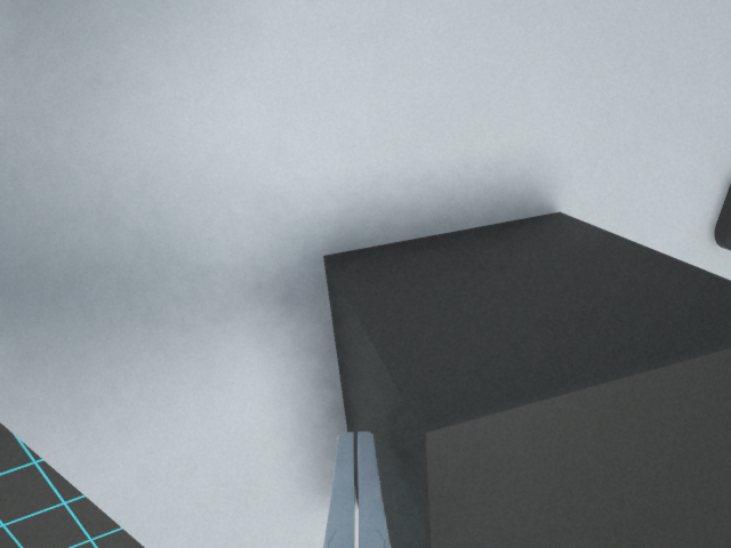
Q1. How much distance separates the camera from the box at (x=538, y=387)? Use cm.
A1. 8.5cm

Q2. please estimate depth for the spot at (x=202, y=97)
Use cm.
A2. 12.8cm

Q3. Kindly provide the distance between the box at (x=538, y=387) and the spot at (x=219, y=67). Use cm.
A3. 11.1cm

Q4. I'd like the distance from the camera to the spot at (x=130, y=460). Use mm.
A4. 163mm

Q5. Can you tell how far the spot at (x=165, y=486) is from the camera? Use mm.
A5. 171mm

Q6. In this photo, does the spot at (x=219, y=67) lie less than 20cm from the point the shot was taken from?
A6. yes

